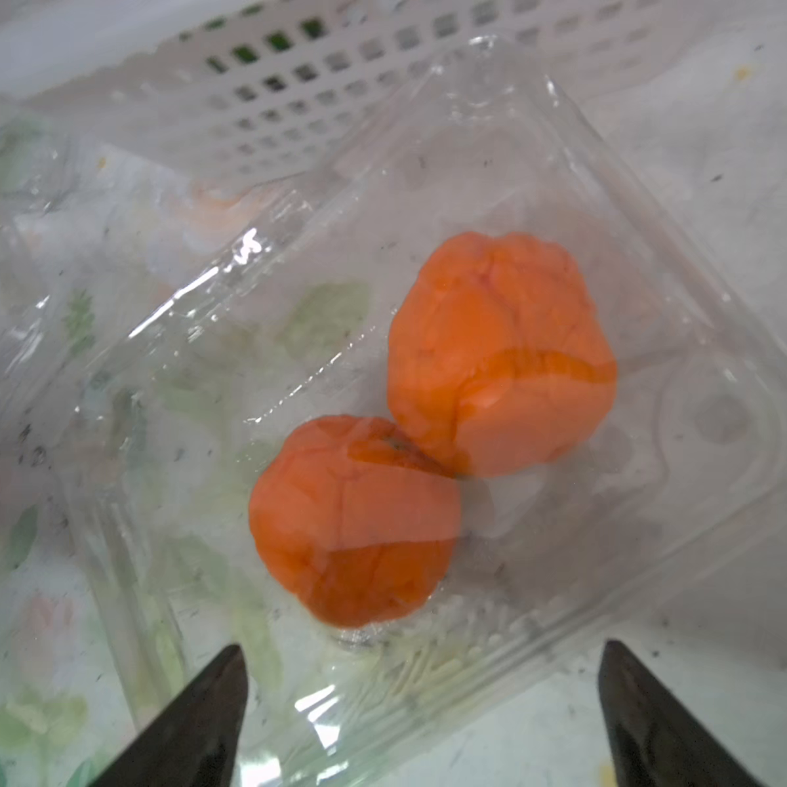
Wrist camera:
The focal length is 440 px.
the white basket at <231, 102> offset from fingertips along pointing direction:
9.9 cm.
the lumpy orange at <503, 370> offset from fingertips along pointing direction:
4.5 cm.
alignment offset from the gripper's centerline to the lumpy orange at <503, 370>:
Right by 2.1 cm, up by 4.5 cm.
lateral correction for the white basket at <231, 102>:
Left.
